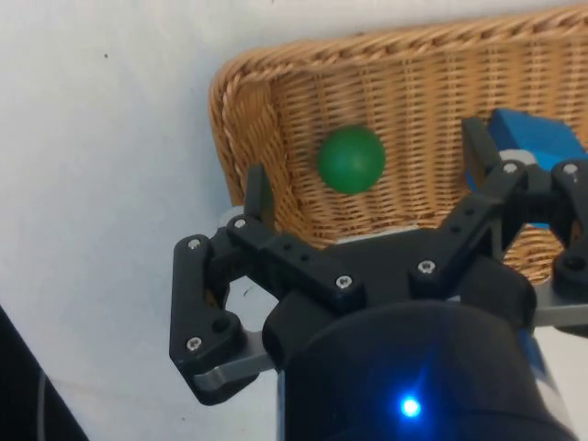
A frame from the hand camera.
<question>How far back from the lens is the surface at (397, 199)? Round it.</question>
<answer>41cm</answer>
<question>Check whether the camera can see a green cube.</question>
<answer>No</answer>
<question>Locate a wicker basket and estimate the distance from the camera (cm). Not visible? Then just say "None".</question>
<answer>(412, 83), 35cm</answer>
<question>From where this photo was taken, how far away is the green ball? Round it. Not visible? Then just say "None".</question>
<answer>35cm</answer>
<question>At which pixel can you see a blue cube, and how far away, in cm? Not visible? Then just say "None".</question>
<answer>(537, 138), 33cm</answer>
